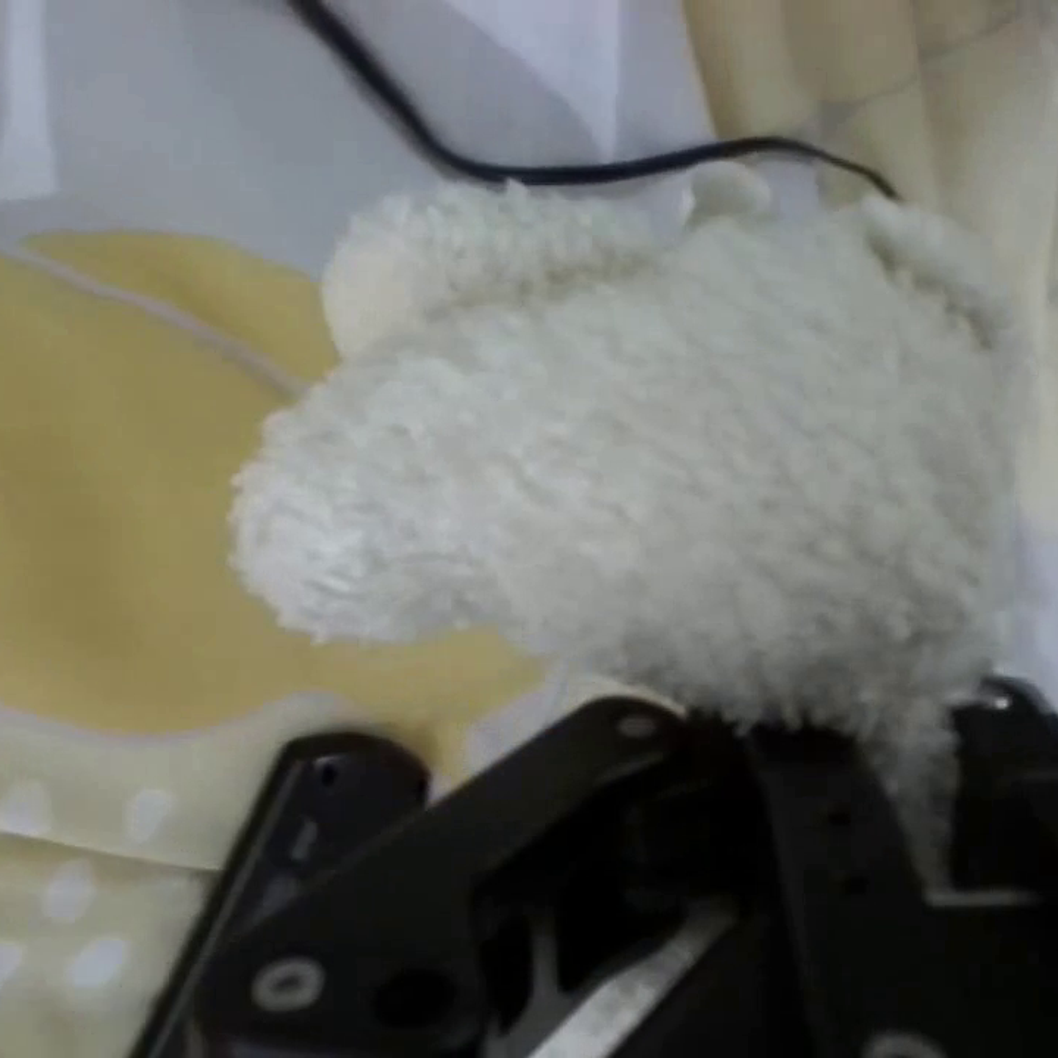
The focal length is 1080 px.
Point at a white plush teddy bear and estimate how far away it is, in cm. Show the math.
Position in the image: (645, 453)
Opposite edges: (343, 364), (1005, 501)
Apparent span = sqrt((1005 - 343)^2 + (501 - 364)^2) = 676 px
Real span: about 7.7 cm
Distance = focal length * real span / apparent span = 1080 * 7.7 / 676 = 12.3 cm
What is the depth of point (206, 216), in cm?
23.0
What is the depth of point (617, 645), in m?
0.120
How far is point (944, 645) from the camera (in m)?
0.121
